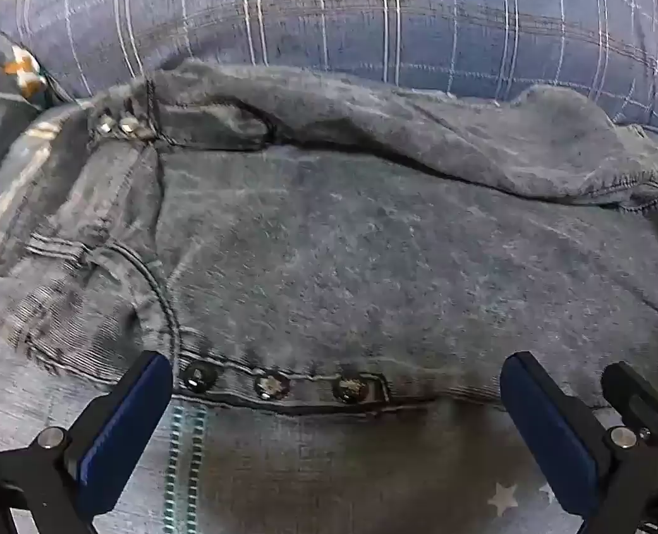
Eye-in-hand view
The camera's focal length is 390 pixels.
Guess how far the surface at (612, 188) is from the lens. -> 246 millimetres.
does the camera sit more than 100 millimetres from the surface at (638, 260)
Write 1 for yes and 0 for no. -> 1
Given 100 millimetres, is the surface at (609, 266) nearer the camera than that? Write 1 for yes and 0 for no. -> 0
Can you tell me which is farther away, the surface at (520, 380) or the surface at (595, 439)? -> The surface at (520, 380).
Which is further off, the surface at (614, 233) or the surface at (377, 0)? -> The surface at (377, 0).
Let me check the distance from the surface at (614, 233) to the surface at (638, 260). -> 29 millimetres.
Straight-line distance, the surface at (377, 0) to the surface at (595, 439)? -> 464 millimetres.
